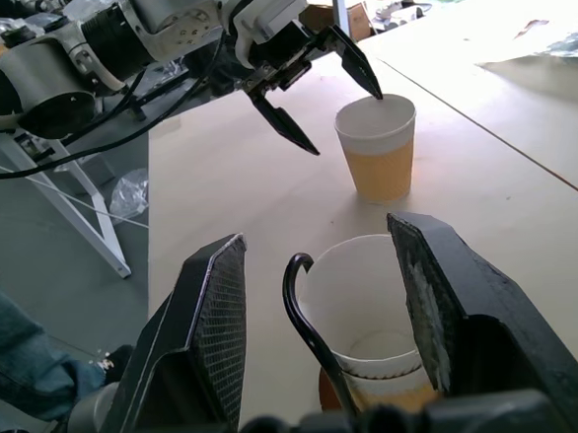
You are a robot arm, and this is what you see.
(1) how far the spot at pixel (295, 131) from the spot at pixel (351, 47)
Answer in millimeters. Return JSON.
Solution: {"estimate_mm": 83}
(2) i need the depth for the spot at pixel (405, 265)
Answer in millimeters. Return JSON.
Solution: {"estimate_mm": 88}
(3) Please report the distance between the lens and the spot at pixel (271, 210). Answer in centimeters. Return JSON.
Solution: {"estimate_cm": 43.9}
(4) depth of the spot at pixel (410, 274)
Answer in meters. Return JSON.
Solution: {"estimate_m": 0.085}
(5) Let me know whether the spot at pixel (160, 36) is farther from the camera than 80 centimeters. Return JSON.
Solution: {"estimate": false}
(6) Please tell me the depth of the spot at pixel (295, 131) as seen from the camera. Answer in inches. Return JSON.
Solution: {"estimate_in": 13.5}
